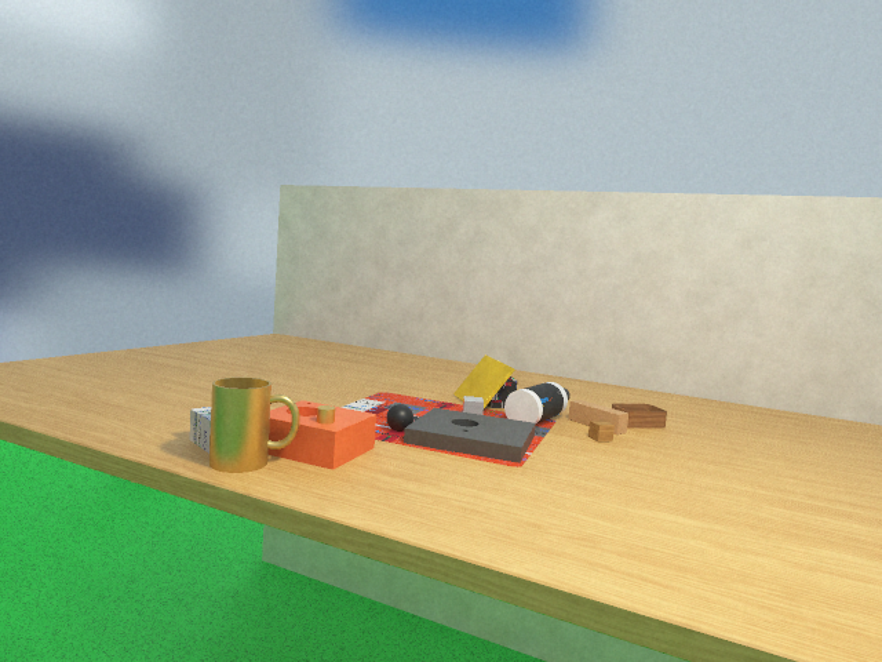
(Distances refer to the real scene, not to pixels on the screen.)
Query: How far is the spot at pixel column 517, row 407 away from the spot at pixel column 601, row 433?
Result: 144 millimeters
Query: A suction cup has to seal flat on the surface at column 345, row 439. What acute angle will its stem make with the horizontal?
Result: 0°
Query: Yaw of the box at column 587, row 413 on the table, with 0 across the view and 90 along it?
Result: 51°
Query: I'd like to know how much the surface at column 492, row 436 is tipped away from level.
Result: 2°
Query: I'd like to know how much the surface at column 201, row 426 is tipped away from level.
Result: 90°
